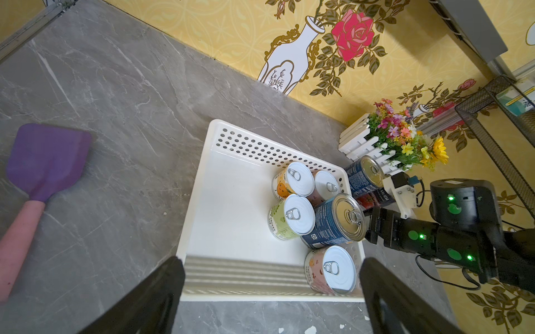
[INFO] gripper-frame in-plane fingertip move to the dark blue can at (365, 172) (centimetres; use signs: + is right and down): (+23.7, +14.0)
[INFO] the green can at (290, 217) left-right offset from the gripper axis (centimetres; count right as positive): +4.1
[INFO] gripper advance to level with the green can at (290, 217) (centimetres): 20.6
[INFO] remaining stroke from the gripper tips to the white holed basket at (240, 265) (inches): 6.0
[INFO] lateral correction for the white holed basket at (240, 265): left
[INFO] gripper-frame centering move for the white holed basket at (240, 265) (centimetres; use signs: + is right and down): (-4.9, +21.1)
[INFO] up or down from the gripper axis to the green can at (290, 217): down
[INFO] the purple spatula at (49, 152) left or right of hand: left
